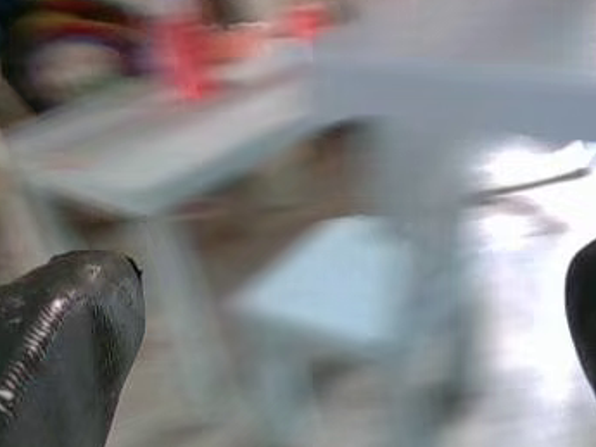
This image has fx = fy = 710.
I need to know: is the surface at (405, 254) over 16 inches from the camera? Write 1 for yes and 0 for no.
1
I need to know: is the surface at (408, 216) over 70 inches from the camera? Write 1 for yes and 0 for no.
0
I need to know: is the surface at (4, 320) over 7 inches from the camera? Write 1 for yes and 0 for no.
0
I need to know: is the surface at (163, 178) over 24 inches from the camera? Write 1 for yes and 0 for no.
1
